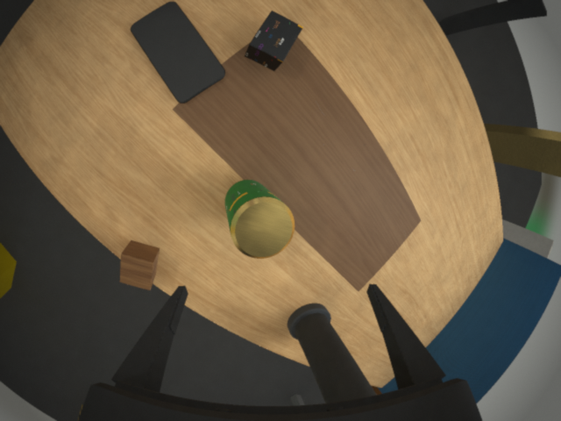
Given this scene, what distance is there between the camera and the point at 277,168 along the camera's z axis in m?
0.34

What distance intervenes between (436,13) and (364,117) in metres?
2.09

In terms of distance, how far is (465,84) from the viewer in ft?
1.33

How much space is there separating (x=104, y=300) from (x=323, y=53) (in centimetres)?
163.5

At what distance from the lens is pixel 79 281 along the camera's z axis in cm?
102.7

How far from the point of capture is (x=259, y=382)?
1.66 m

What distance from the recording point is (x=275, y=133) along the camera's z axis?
1.068 ft

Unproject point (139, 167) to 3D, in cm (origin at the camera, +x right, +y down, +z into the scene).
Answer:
(-19.7, -6.1, 28.4)

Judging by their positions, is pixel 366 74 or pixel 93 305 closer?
pixel 366 74

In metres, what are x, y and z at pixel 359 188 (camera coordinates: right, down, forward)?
(0.138, -0.039, 0.390)

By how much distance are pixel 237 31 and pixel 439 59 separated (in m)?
0.44

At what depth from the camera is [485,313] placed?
58.9 cm

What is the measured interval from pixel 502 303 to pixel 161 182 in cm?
111.4

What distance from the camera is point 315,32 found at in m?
0.29

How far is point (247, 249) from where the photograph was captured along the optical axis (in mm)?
230

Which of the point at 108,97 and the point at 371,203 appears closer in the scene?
the point at 108,97

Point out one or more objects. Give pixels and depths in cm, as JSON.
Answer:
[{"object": "phone", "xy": [177, 52], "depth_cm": 24.6}, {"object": "box", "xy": [273, 40], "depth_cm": 24.3}, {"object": "can", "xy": [258, 220], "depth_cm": 22.4}, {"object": "cube", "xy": [138, 265], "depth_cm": 27.3}]

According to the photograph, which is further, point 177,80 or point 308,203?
point 308,203
